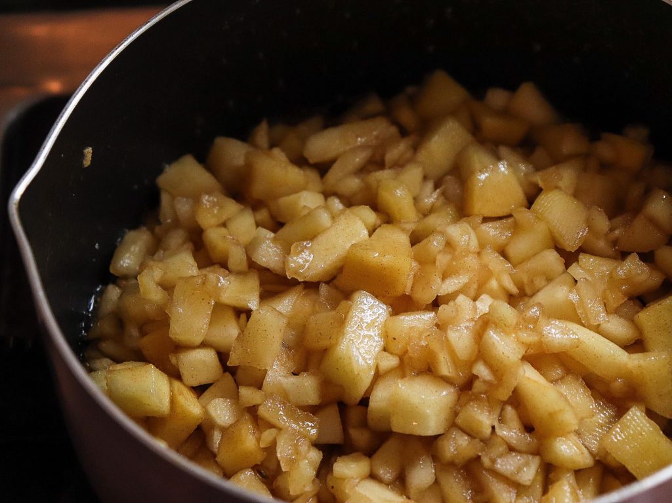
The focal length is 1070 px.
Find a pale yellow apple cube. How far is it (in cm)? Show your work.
Location: (357, 347)
Opposite edges: (344, 401), (371, 295)
Size in the image = sqrt((371 - 344)**2 + (401 - 295)**2) = 109 px
True size ~ 2.4 cm
Distance = focal length * true size / size in the image = 1070 * 2.4 / 109 = 23.6 cm
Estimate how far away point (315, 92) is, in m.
0.30
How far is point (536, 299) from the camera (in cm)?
24.9
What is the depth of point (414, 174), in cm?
27.1
